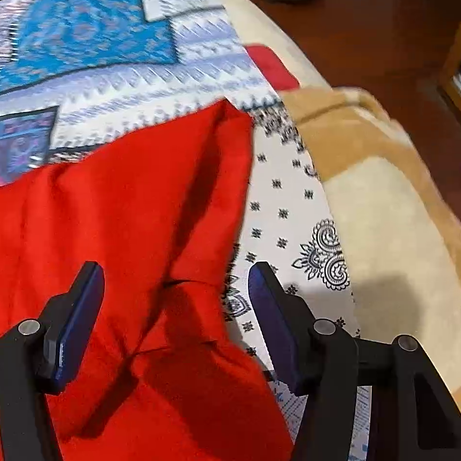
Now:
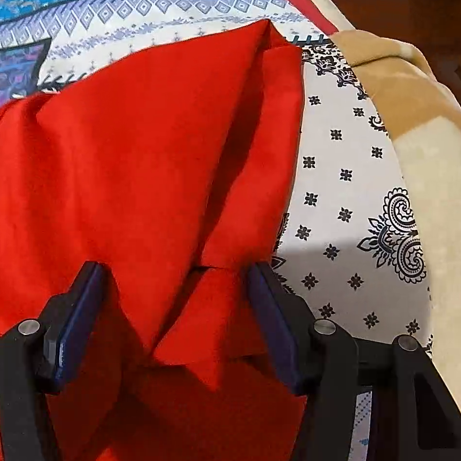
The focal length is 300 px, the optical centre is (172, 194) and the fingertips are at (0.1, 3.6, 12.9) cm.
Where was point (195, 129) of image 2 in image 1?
[168, 189]
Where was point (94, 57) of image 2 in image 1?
[95, 126]
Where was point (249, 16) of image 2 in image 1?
[219, 83]
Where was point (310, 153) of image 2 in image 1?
[255, 199]
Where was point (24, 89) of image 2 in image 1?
[40, 152]
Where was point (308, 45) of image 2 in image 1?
[263, 109]
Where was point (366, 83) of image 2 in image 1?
[307, 136]
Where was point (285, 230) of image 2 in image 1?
[237, 256]
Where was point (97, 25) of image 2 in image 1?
[96, 96]
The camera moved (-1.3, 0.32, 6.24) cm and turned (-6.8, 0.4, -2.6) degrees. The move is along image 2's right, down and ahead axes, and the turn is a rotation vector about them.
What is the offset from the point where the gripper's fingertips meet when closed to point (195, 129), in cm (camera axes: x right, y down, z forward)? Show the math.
Match in image 1: (168, 189)
Lens distortion: small
Without the rotation = (168, 189) rotated by (6.8, -0.4, 2.6) degrees = (167, 153)
Parallax in x = 167 - 195 = -28 px
Pixels from centre = 167 - 172 = -5 px
Depth = (focal length × move right - pixels from centre × move ahead) / parallax = (300 × (-1.3) - (-5) × 6.24) / (-28) = (-390 - (-31.2)) / (-28) = -358.8 / (-28) = 12.8 cm
Right of the camera = (x - centre x) × depth / focal length = (195 - 172) × 12.8 / 300 = 1.0 cm
Down from the camera = (y - centre y) × depth / focal length = (129 - 194) × 12.8 / 300 = -2.8 cm
Offset = (right, down, depth) - fingertips = (1.0, -2.8, 12.8) - (0.1, 3.6, 12.9) = (0.9, -6.4, -0.1) cm
Between the fingers? no
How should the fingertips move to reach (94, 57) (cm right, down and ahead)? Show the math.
Match in image 1: (95, 126)
Lens distortion: too large to triangulate
Depth by eye ≈ 21.4 cm
Right of the camera ≈ -6.2 cm
Down from the camera ≈ -10.8 cm
Offset = (right, down, depth) - fingertips = (-6.2, -10.8, 21.4) - (0.1, 3.6, 12.9) = (-6.3, -14.4, 8.5) cm
Between the fingers? no
